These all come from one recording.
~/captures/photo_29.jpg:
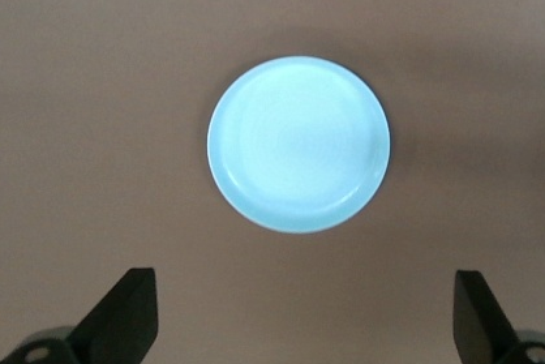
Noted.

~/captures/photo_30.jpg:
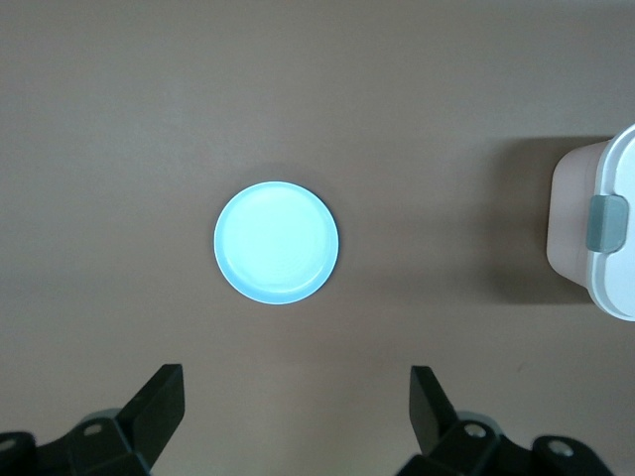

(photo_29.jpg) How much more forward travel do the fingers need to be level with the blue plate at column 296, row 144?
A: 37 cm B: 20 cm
A
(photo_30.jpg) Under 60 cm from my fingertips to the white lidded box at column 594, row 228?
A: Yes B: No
A
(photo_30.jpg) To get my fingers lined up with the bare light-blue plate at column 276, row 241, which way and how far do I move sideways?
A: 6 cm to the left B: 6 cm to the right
A
